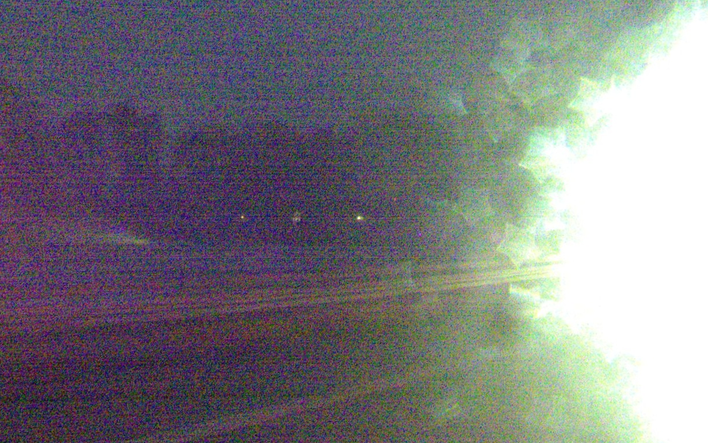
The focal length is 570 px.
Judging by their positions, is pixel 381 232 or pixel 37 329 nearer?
pixel 37 329

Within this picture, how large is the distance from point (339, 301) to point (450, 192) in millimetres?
10492

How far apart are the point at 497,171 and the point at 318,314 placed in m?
48.3

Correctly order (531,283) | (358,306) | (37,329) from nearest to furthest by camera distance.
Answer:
(37,329) < (358,306) < (531,283)

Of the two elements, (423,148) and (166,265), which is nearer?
(423,148)

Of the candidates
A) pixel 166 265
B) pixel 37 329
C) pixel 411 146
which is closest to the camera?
pixel 37 329

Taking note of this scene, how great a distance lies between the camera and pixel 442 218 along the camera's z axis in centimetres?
2092

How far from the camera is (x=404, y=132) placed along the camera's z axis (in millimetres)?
21196

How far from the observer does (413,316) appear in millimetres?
10164

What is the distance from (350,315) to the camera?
30.6 ft

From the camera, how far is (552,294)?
13.7m

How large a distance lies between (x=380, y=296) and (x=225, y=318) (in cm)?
358

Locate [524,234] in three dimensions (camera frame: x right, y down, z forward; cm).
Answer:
(721, 55, 2435)

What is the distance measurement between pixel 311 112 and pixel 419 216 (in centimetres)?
1796

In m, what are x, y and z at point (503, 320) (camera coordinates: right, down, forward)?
(2.60, 1.65, 10.01)

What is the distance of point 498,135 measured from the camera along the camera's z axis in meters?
51.2

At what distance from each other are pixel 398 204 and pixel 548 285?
7.48 meters

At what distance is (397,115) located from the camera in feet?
72.7

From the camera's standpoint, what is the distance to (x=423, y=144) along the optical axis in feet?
65.1

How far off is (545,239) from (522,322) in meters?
18.9

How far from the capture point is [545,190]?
2734cm

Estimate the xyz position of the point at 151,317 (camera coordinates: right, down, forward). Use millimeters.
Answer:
(-2648, 1210, 7367)

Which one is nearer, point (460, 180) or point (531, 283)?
point (531, 283)
